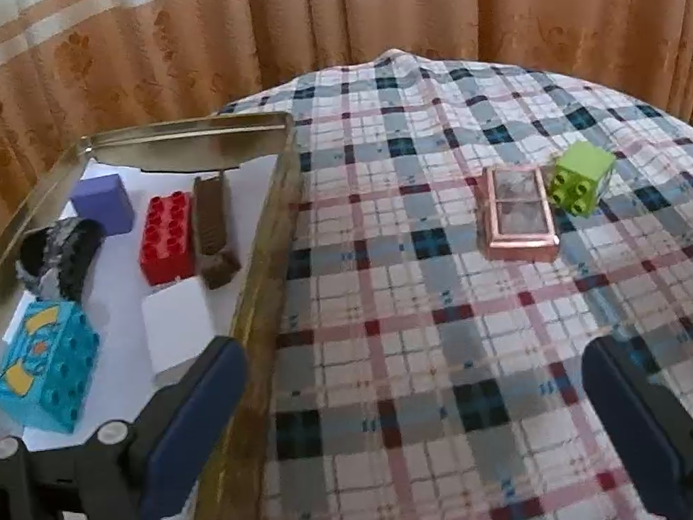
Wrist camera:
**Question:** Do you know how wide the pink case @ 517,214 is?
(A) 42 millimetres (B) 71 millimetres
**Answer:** (A)

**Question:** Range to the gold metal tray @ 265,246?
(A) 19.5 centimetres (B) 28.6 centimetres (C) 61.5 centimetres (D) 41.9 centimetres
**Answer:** (A)

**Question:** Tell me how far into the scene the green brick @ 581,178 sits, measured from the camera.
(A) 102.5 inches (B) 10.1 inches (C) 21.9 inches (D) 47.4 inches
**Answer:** (B)

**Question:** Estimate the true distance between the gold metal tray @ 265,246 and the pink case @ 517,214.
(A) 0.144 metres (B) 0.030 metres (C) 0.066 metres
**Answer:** (A)

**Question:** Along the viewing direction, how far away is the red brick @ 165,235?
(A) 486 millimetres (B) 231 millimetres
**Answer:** (B)

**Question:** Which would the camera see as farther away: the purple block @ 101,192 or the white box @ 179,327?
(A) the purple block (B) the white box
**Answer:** (A)

